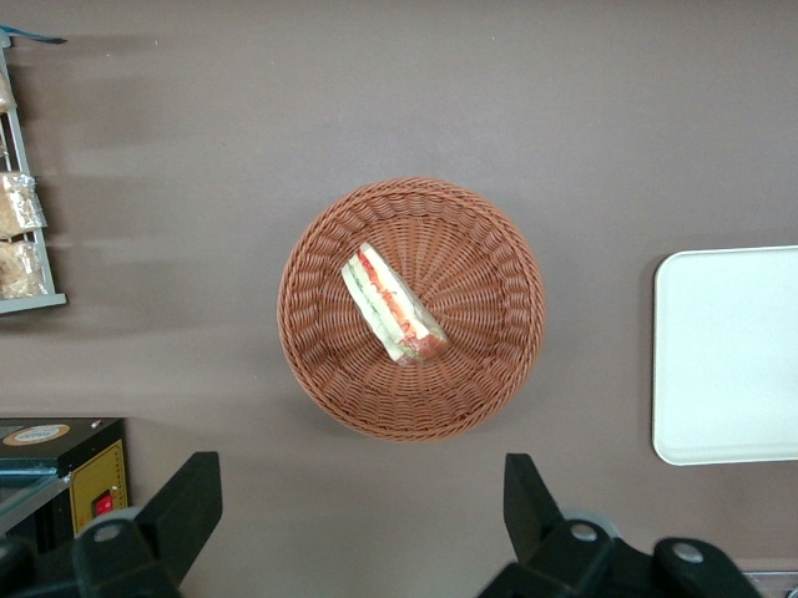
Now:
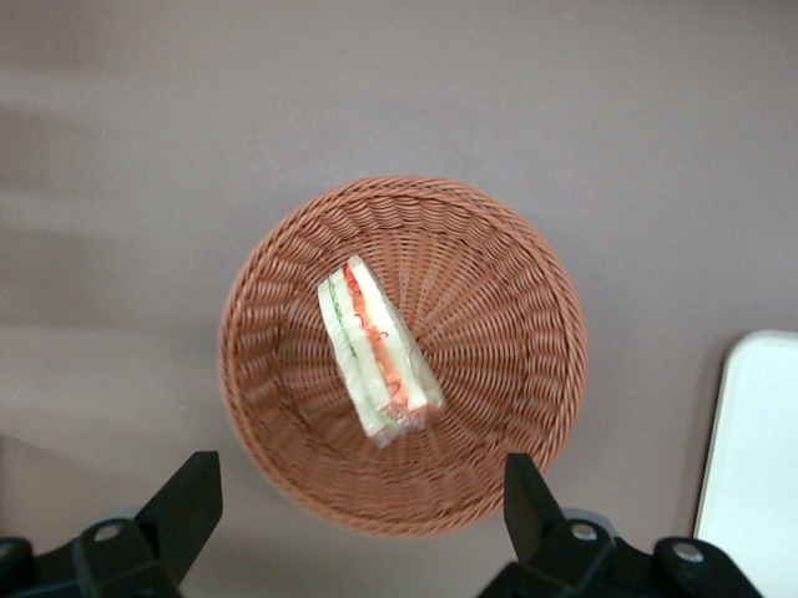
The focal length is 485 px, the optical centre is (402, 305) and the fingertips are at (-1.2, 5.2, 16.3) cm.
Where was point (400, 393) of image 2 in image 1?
[410, 329]
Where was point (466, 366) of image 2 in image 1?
[459, 311]
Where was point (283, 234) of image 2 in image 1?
[311, 236]
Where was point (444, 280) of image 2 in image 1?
[432, 250]
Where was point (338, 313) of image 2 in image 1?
[359, 285]
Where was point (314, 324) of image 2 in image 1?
[343, 298]
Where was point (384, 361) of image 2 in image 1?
[396, 311]
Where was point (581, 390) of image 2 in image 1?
[543, 313]
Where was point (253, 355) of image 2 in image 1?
[303, 327]
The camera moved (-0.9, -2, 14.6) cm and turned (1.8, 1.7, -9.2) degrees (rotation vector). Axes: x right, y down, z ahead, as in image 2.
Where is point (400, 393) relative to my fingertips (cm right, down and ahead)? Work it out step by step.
Same point in image 1: (410, 329)
Lens distortion: small
Without the rotation = (410, 329) rotated by (-1.8, -1.7, 9.2) degrees = (390, 344)
Shift in y = 344 - 393 = -49 px
Pixels from centre = 344 - 305 = 39 px
Depth = (focal length * move down - pixels from centre * move ahead) / shift = (485 * (-2) - 39 * 14.6) / (-49) = (-970 - 569.4) / (-49) = -1539.4 / (-49) = 31.4 cm
Right of the camera = (x - centre x) * depth / focal length = (400 - 402) * 31.4 / 485 = -0.1 cm
Down from the camera = (y - centre y) * depth / focal length = (393 - 305) * 31.4 / 485 = 5.7 cm
From the fingertips = (right, down, depth) - fingertips = (-0.1, 5.7, 31.4) - (-1.2, 5.2, 16.3) = (1.1, 0.5, 15.1) cm
Would the fingertips close on that exact spot? no
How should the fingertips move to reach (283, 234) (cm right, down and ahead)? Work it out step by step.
Same point in image 1: (311, 236)
Lens distortion: small
Without the rotation = (311, 236) rotated by (-1.8, -1.7, 9.2) degrees = (308, 236)
Shift in x = 308 - 283 = 25 px
Pixels from centre = 308 - 402 = -94 px
Depth = (focal length * move right - pixels from centre * move ahead) / shift = (485 * (-0.9) - (-94) * 14.6) / 25 = (-436.5 - (-1372.4)) / 25 = 935.9 / 25 = 37.4 cm
Right of the camera = (x - centre x) * depth / focal length = (283 - 402) * 37.4 / 485 = -9.2 cm
Down from the camera = (y - centre y) * depth / focal length = (234 - 305) * 37.4 / 485 = -5.5 cm
From the fingertips = (right, down, depth) - fingertips = (-9.2, -5.5, 37.4) - (-1.2, 5.2, 16.3) = (-8.0, -10.7, 21.1) cm
Would the fingertips close on that exact spot? no
